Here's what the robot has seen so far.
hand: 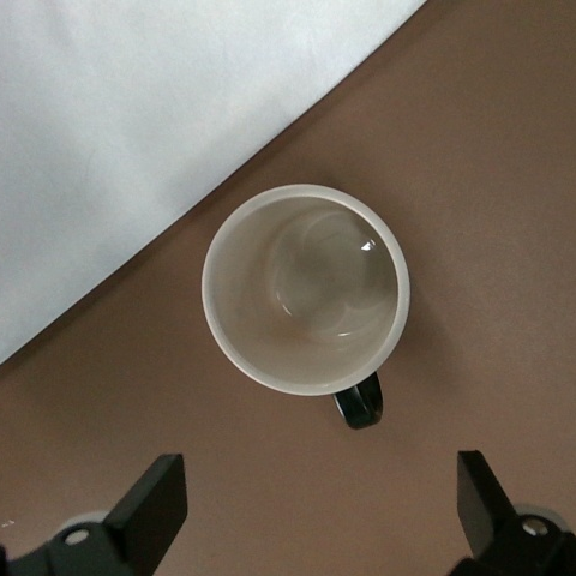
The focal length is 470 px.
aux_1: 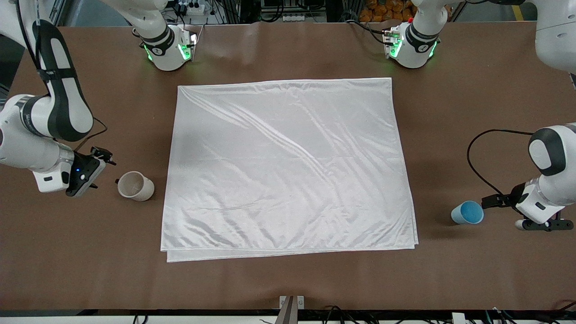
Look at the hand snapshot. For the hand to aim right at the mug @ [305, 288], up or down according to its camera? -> up
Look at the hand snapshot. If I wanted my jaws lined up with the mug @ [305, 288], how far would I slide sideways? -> 0.7 in to the left
